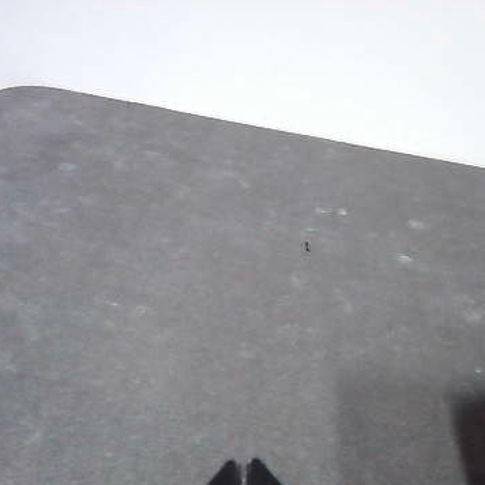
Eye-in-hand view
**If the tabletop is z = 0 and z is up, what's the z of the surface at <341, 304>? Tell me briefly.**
Its height is 0.0 inches.

